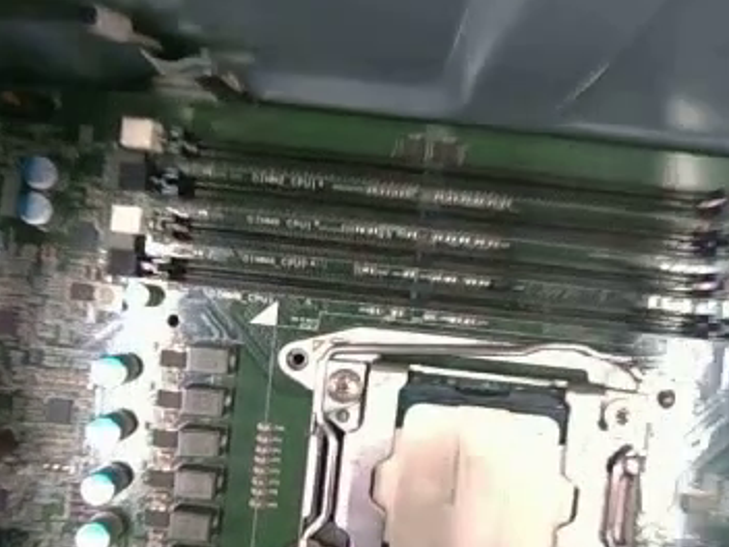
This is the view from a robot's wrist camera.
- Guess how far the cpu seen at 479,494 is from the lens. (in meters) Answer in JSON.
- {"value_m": 0.202}
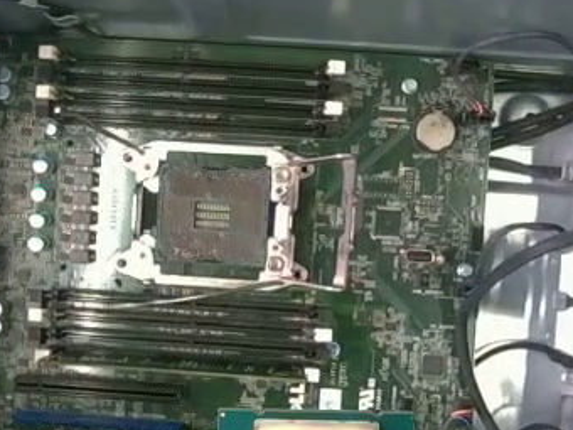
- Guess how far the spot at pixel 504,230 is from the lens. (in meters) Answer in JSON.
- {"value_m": 0.367}
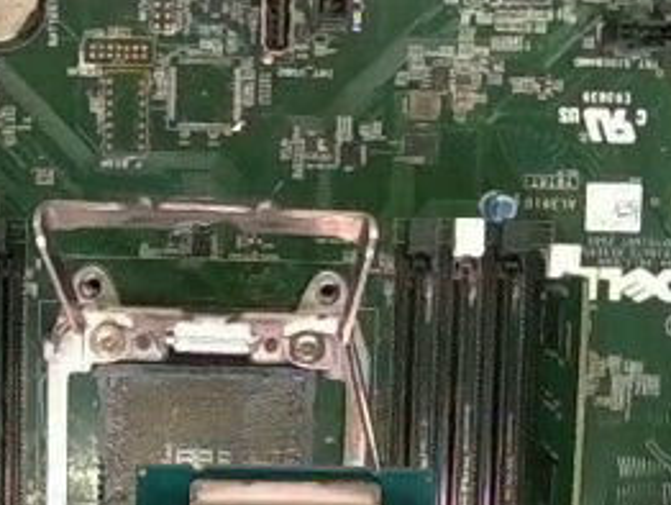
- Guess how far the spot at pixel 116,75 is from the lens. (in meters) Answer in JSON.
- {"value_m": 0.238}
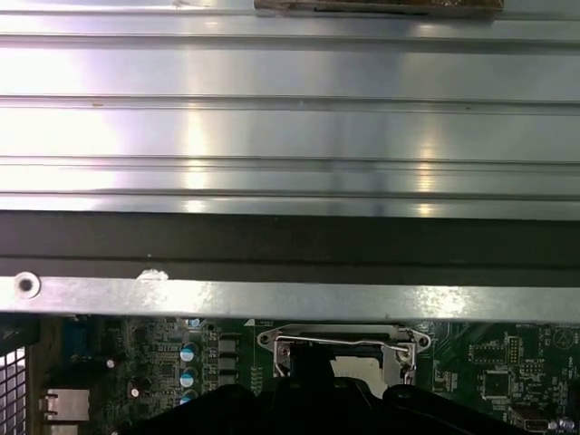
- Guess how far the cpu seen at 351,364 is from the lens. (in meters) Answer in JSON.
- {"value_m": 0.209}
